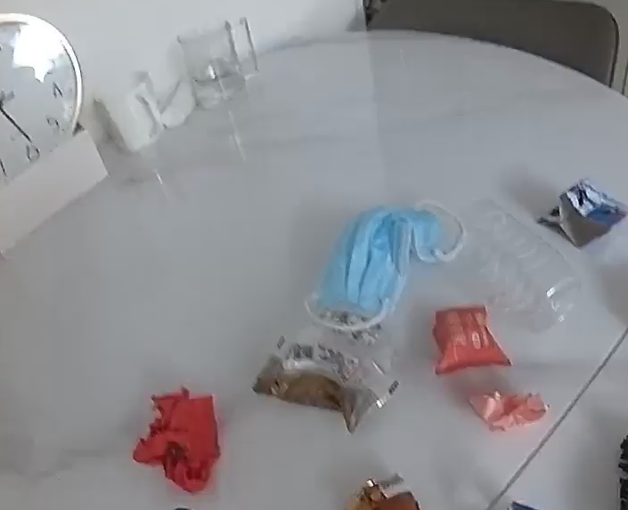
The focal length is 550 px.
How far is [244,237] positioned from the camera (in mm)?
583

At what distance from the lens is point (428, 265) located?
498 mm

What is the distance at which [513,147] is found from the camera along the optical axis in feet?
2.029

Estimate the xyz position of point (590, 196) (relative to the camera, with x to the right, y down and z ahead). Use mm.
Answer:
(255, -65, 474)

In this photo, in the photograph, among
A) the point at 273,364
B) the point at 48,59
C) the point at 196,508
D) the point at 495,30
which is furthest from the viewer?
the point at 495,30

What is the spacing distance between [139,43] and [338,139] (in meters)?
0.397

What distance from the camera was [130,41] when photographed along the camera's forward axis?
80.3 cm

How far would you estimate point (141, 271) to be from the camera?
0.584 meters

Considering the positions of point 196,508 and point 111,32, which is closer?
point 196,508

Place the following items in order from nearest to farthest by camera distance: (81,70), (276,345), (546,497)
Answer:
(546,497) < (276,345) < (81,70)

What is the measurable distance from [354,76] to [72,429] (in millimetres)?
633

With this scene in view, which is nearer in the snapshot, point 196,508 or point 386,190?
point 196,508

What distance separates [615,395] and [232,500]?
0.300m

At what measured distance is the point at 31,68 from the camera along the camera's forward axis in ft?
2.237

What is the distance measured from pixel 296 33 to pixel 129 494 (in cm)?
89.6

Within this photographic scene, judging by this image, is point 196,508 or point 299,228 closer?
point 196,508

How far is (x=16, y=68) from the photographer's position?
670 mm

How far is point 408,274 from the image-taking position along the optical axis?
0.494m

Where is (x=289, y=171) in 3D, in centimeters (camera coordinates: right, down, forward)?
(-3.2, -10.1, 65.9)

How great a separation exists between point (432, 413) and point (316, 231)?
0.242 metres

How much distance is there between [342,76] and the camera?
32.90 inches

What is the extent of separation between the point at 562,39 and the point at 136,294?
28.48 inches

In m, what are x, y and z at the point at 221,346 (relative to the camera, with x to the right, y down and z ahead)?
(-0.083, 0.078, 0.479)
